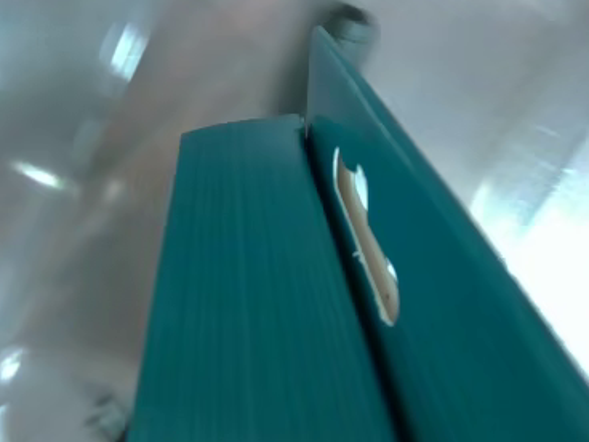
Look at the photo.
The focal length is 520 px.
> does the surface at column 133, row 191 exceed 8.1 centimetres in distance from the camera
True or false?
true
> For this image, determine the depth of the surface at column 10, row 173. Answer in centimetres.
18.1 centimetres
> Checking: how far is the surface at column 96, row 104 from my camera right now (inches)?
6.9 inches
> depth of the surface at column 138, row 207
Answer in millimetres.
186 millimetres
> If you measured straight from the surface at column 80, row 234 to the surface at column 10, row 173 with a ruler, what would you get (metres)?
0.032 metres
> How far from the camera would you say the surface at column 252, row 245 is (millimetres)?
63 millimetres
